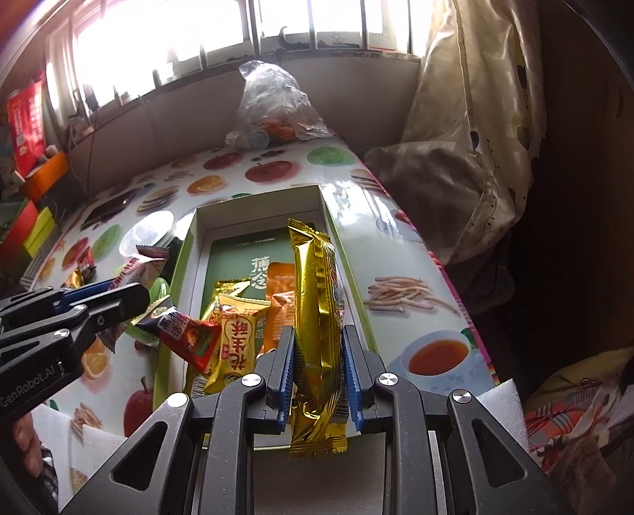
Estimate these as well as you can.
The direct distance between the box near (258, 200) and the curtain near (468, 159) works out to 19.0 in.
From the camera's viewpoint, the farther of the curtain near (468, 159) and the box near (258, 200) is the curtain.
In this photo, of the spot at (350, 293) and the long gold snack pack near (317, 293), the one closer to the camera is the long gold snack pack near (317, 293).
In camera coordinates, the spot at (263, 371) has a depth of 3.4 in.
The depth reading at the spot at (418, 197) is 20.6 in.
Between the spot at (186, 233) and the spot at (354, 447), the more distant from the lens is the spot at (186, 233).
